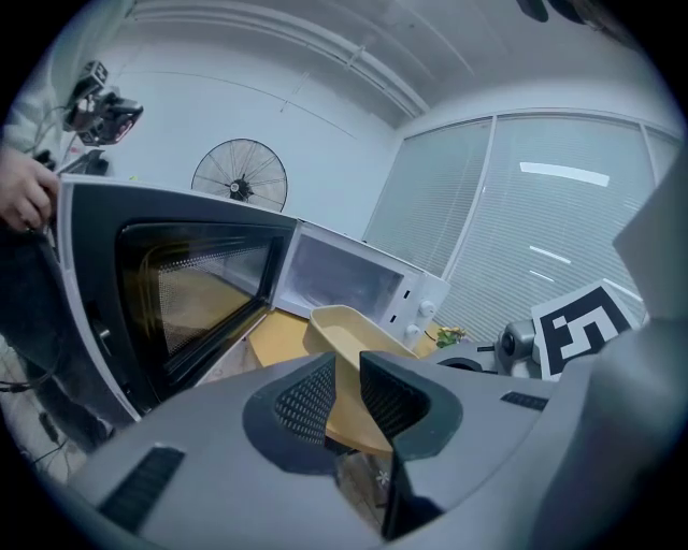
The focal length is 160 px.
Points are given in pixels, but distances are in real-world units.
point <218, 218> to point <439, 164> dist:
1607 millimeters
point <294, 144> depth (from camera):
1357 millimeters
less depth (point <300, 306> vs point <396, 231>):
point <300, 306>
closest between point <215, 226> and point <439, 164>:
point <215, 226>
